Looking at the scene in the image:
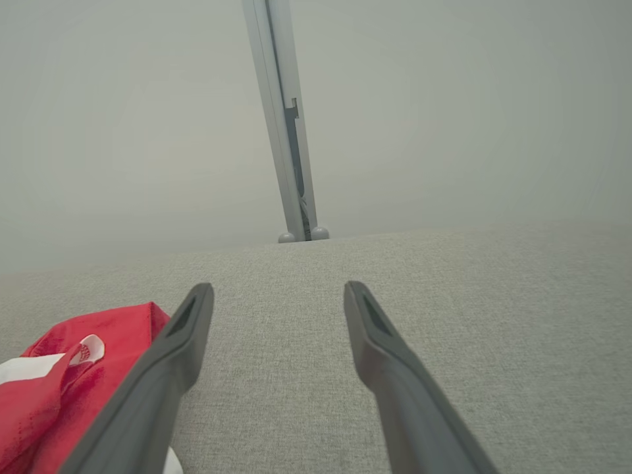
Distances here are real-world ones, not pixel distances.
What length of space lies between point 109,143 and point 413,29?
60.1 cm

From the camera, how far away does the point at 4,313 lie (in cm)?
33.3

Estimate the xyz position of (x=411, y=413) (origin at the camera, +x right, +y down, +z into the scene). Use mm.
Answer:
(19, 35, 64)

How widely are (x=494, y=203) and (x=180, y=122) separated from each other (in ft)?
2.09

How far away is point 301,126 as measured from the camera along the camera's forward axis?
0.64 metres

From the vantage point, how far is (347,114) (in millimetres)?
623

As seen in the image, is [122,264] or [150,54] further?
[150,54]

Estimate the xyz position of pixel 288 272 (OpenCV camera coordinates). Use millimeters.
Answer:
(-31, 38, 343)

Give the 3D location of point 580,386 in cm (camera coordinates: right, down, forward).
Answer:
(15.5, 8.8, 19.9)

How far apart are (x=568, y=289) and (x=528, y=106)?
17.54 inches

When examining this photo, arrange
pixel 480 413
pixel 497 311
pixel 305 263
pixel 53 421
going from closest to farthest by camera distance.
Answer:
pixel 53 421 → pixel 480 413 → pixel 497 311 → pixel 305 263

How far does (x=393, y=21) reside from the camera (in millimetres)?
556

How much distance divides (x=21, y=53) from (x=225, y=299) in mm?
672

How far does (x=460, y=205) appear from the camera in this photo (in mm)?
694

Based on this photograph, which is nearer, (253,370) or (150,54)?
(253,370)

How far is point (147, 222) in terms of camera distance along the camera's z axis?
72.2 cm

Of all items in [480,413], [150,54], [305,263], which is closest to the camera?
[480,413]

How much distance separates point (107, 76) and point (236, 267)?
0.50 meters

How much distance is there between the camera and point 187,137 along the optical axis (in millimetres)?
636

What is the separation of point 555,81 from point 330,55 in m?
0.37

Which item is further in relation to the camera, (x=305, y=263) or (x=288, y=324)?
(x=305, y=263)

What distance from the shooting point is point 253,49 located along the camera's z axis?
571 mm

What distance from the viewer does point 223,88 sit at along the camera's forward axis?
597mm
